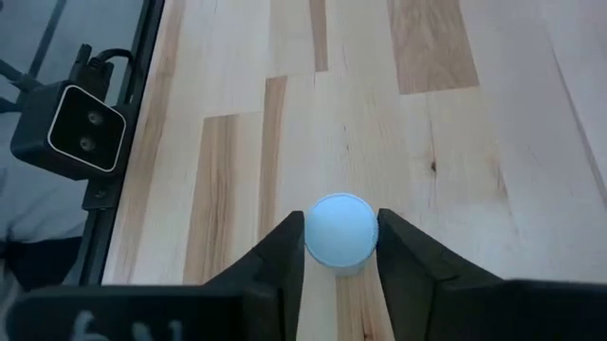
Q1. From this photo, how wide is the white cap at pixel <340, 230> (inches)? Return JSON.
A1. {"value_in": 1.0}

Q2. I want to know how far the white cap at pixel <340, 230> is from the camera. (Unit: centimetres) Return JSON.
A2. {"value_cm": 10.5}

